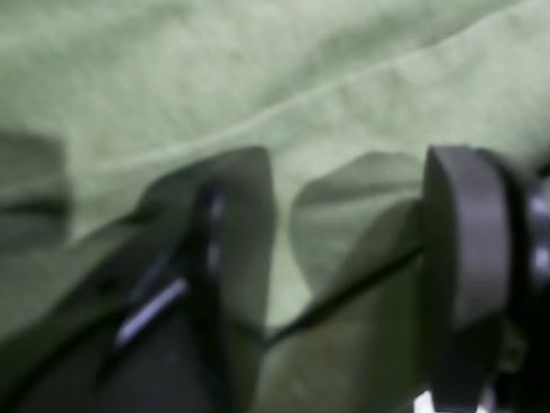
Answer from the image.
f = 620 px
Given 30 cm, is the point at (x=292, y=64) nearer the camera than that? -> yes
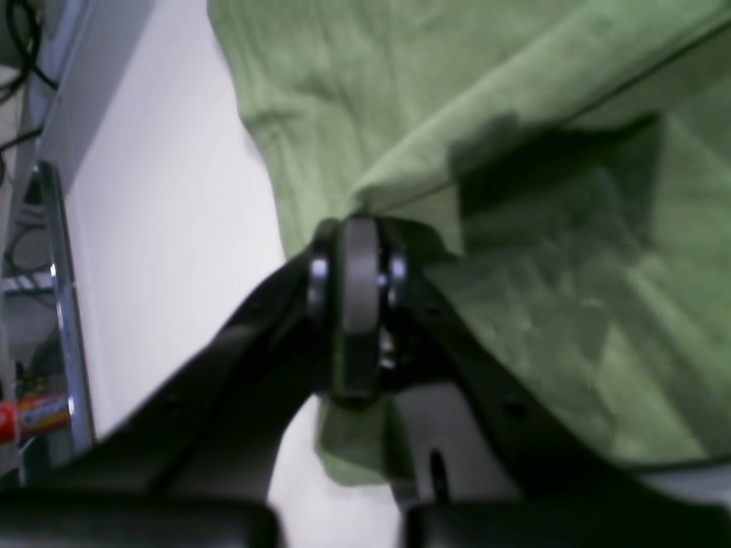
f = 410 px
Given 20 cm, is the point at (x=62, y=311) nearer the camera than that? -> no
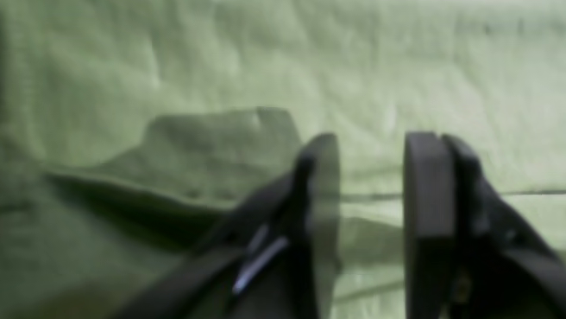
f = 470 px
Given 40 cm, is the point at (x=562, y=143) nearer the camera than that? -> yes
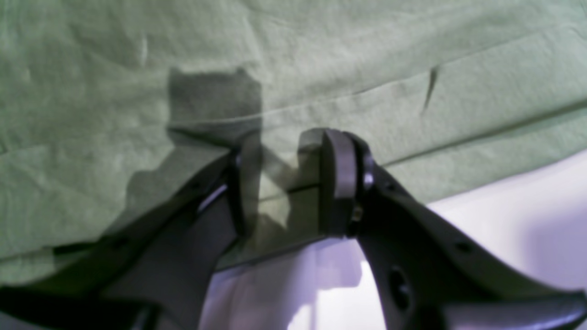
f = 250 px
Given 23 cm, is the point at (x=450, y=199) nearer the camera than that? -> yes
